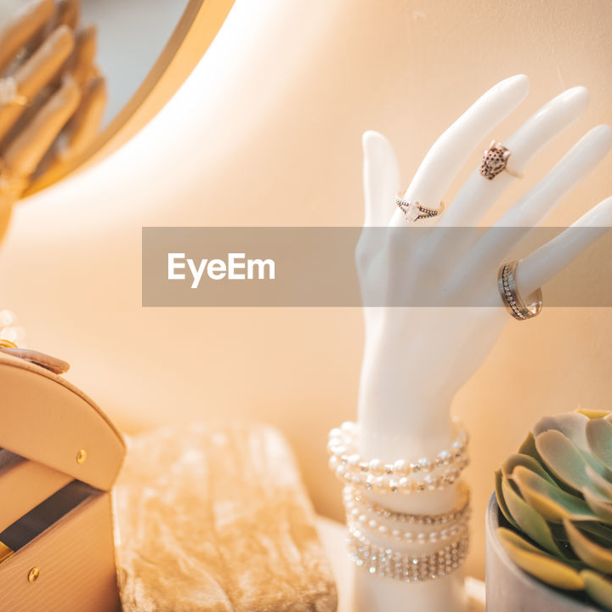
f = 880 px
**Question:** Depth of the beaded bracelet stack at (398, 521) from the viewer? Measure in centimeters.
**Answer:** 42.4 centimeters

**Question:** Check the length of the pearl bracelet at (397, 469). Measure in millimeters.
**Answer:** 66 millimeters

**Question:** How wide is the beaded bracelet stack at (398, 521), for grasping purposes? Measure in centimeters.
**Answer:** 7.4 centimeters

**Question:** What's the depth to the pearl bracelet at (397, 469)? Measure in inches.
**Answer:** 16.4 inches

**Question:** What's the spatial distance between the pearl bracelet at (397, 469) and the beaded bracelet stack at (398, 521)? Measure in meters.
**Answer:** 0.028 meters

